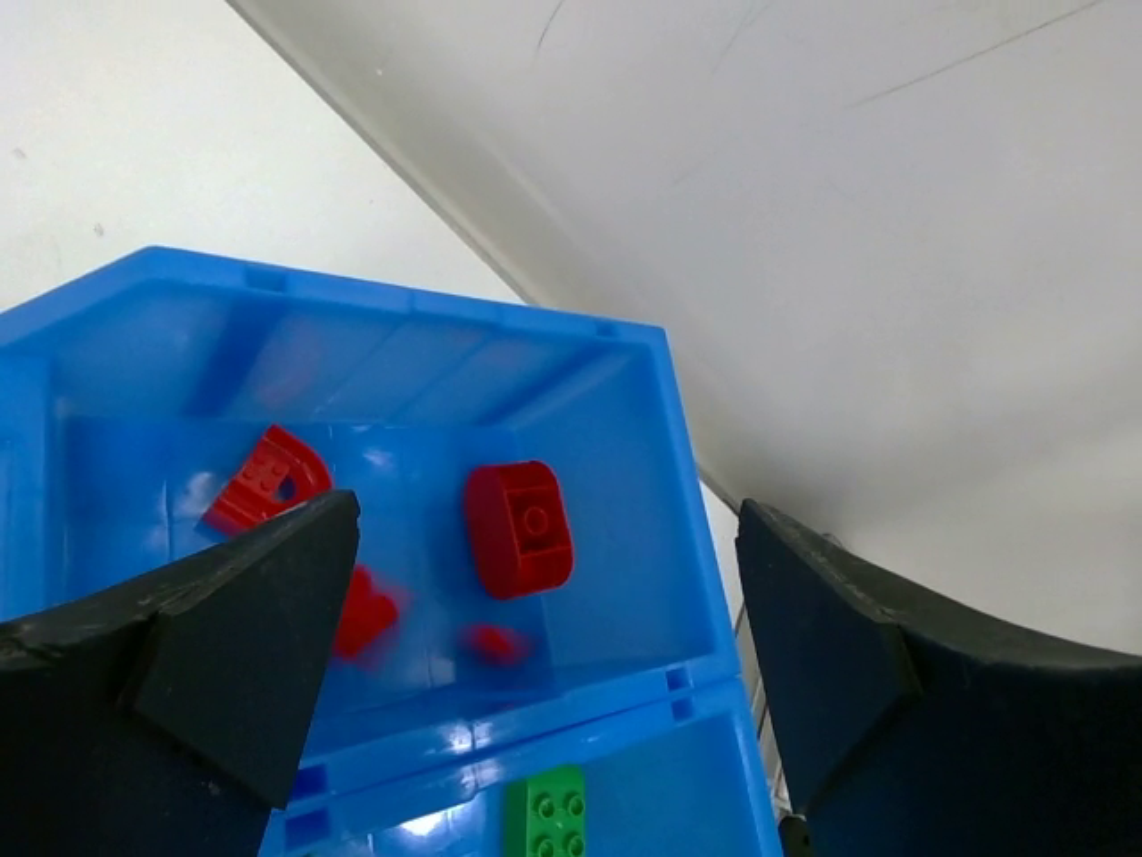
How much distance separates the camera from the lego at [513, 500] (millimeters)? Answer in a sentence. Looking through the camera, the lego at [513, 500] is about 328 millimeters away.
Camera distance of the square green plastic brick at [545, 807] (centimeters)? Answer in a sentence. Looking through the camera, the square green plastic brick at [545, 807] is about 30.7 centimeters away.
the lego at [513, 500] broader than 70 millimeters No.
